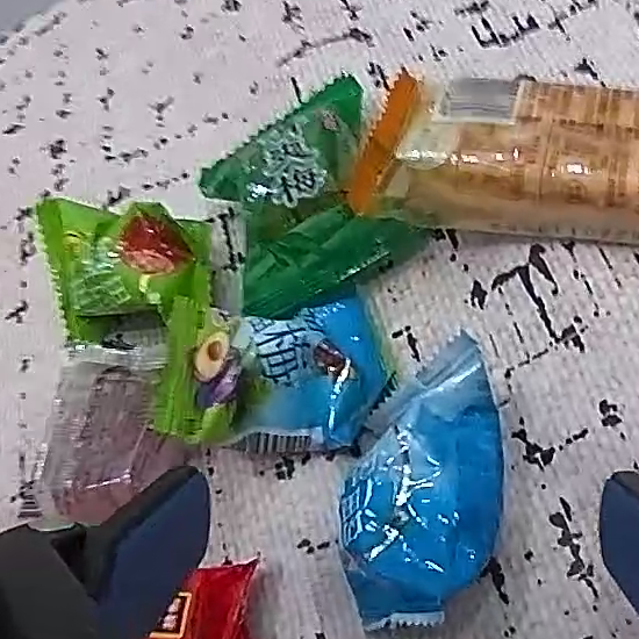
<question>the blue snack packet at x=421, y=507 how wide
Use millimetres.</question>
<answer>33 mm</answer>
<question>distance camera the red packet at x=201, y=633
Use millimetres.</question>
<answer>175 mm</answer>
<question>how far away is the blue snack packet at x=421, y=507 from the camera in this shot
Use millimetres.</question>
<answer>166 mm</answer>
